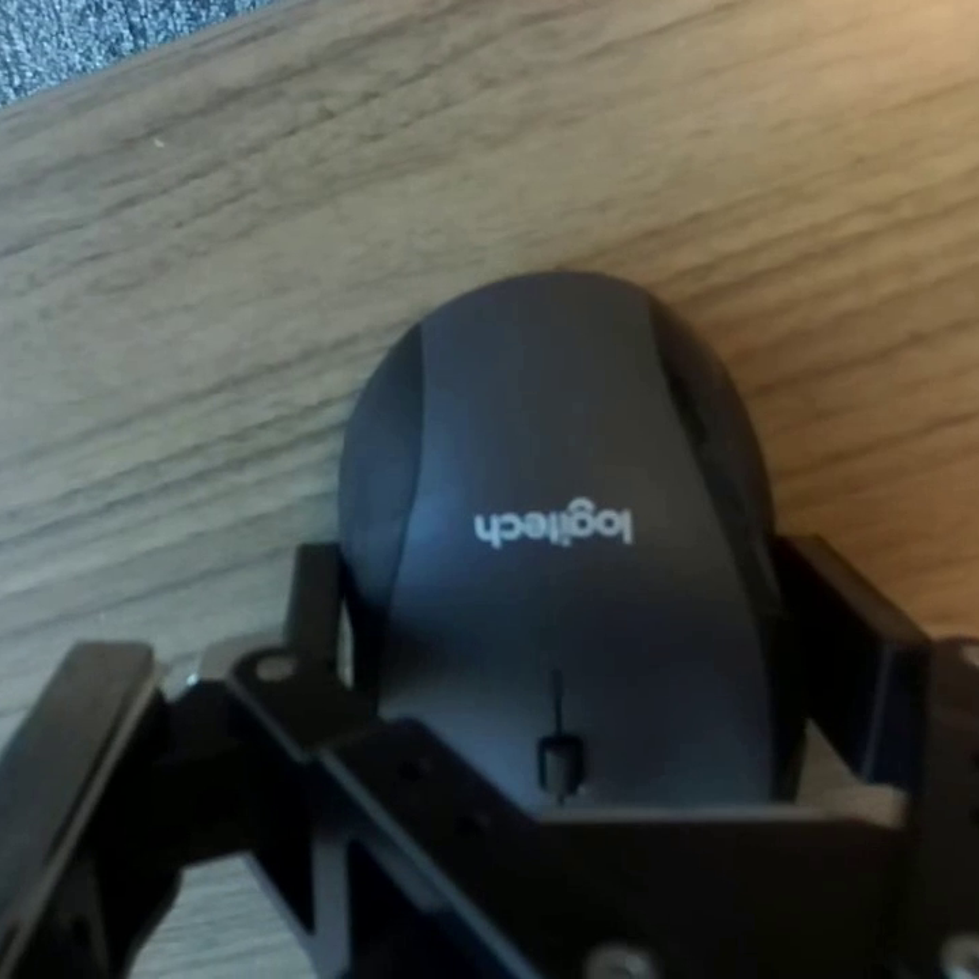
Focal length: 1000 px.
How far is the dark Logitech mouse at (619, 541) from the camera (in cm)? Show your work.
Actual size ≈ 5.9 cm
Edges: (347, 568), (771, 526)
Size in pixels = √((771 - 347)² + (568 - 526)²) = 426 px
Depth = focal length · actual size / size in pixels = 1000 · 5.9 / 426 = 13.8 cm
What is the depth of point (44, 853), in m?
0.089
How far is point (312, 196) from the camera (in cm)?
16.3
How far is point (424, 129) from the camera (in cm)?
15.8
